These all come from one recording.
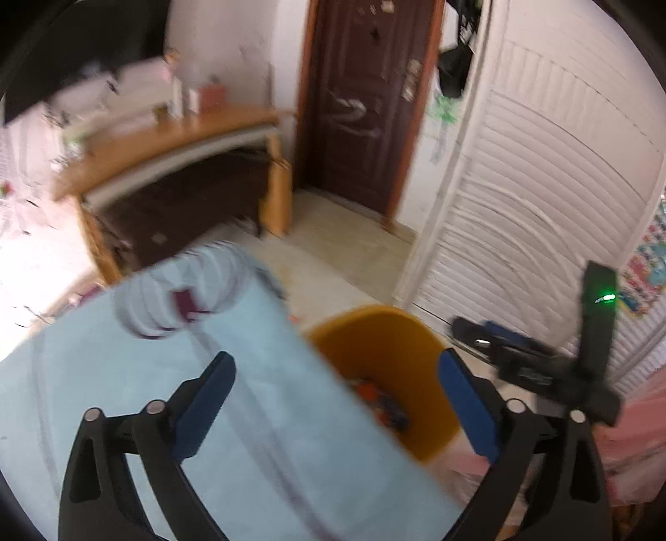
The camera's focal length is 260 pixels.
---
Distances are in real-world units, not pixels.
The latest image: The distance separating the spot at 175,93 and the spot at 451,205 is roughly one hundred fifty-one centimetres.
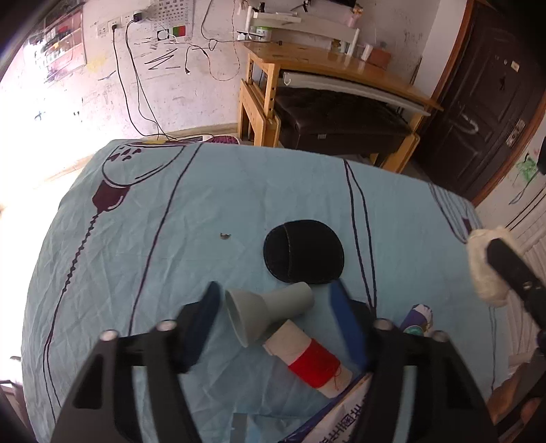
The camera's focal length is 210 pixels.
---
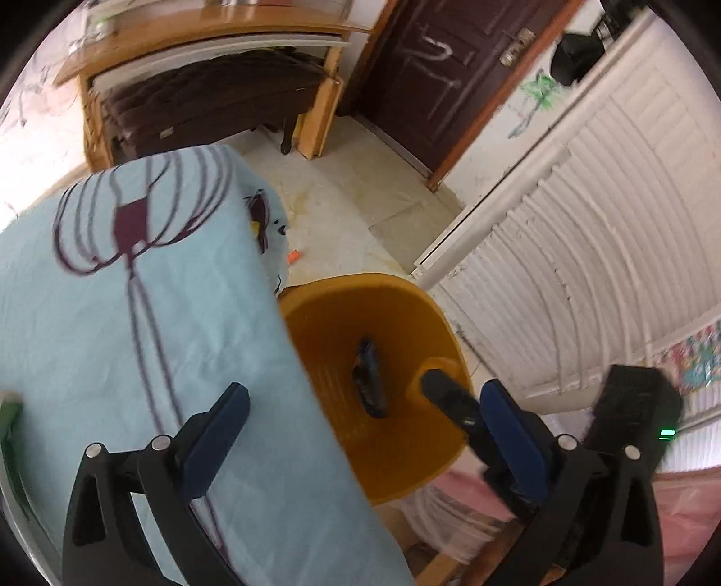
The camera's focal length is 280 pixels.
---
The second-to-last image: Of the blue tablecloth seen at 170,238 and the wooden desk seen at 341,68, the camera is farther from the wooden desk.
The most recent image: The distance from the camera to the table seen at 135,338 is ten centimetres.
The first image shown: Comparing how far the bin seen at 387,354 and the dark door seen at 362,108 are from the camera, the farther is the dark door.
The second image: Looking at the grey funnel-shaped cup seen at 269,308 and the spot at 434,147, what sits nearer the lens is the grey funnel-shaped cup seen at 269,308.
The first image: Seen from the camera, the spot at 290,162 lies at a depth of one hundred seventy-seven centimetres.
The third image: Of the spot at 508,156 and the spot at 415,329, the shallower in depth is the spot at 415,329.
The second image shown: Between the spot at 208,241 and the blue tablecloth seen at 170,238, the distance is three centimetres.
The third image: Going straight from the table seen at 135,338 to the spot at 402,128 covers one hundred seventy-six centimetres.
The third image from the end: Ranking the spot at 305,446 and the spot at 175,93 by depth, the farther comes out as the spot at 175,93.
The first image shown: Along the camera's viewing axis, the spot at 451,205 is forty-three centimetres out.
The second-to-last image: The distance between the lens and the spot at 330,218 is seventeen centimetres.
